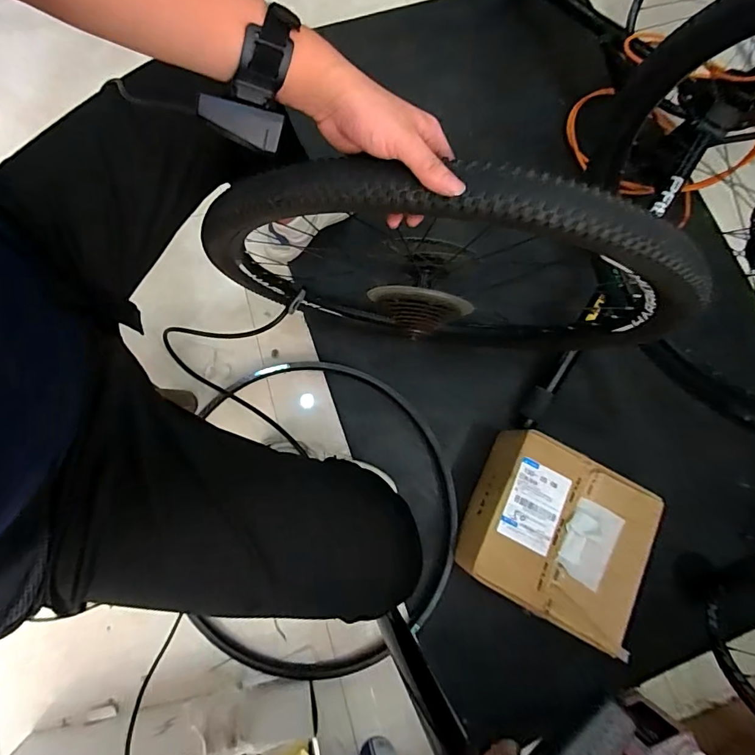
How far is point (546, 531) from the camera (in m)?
0.770
